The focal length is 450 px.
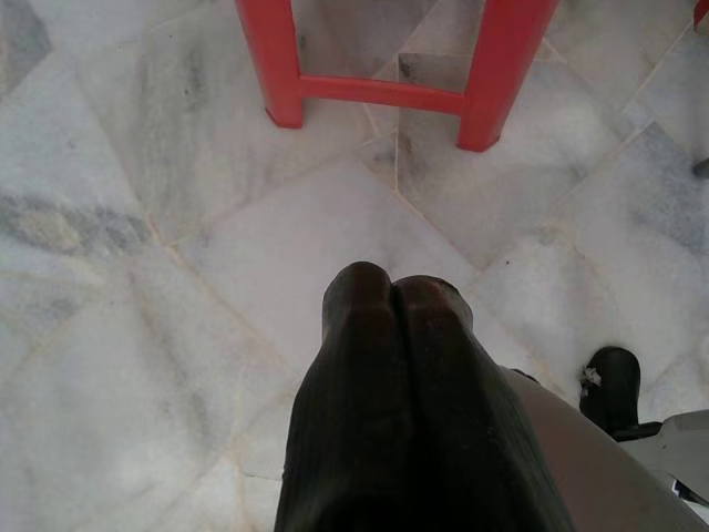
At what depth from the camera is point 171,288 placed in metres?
0.66

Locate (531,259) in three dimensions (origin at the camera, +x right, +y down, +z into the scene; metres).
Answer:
(0.245, -0.010, 0.633)

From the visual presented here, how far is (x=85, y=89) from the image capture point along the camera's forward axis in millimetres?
685

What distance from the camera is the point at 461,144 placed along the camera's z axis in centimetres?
63.3

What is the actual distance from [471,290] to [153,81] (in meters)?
0.56

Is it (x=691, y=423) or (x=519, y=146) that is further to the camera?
(x=519, y=146)

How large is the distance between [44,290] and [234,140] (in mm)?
359

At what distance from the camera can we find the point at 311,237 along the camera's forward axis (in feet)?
2.13

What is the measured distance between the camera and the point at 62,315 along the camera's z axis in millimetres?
666

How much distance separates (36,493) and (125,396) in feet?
0.63

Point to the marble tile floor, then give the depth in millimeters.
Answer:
[133,331], 657 millimeters

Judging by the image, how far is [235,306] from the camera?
0.65 metres

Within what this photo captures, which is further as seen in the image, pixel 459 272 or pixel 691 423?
pixel 459 272

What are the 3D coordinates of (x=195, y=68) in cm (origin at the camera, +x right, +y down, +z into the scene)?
(-24.1, -29.8, 67.5)

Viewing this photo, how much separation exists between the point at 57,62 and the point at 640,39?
87.4 centimetres

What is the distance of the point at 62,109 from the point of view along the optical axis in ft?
2.25

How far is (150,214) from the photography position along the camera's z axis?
664 millimetres
